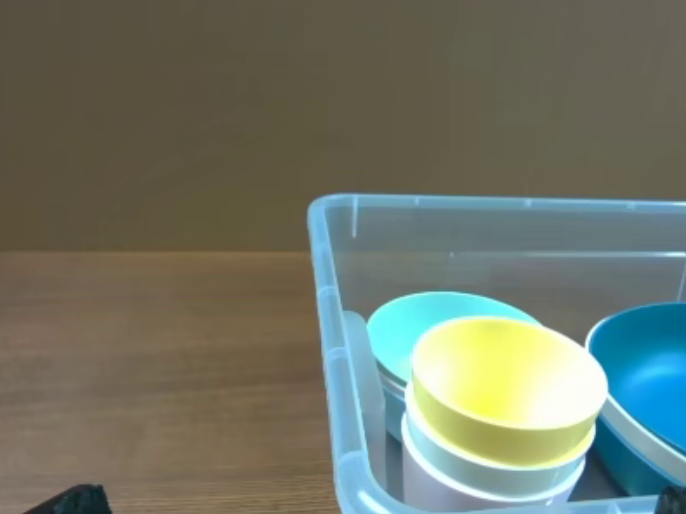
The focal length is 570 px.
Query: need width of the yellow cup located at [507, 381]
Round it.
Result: Somewhere near 7 centimetres.
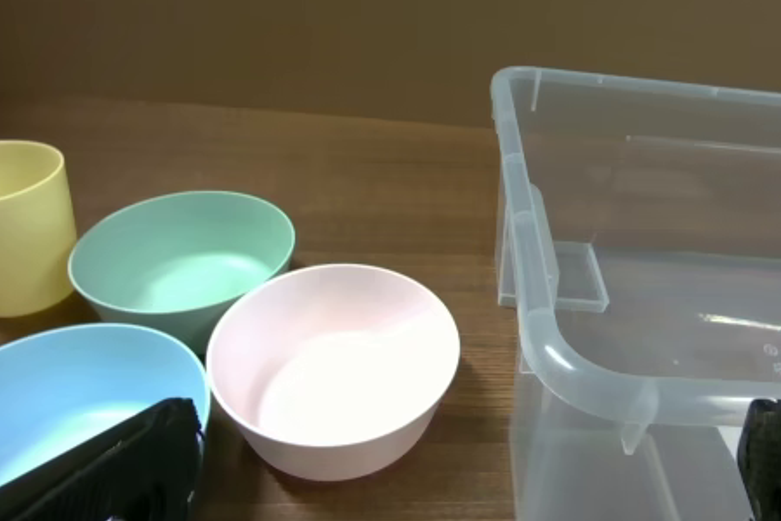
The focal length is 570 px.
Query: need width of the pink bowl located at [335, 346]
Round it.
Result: Somewhere near 12 centimetres.
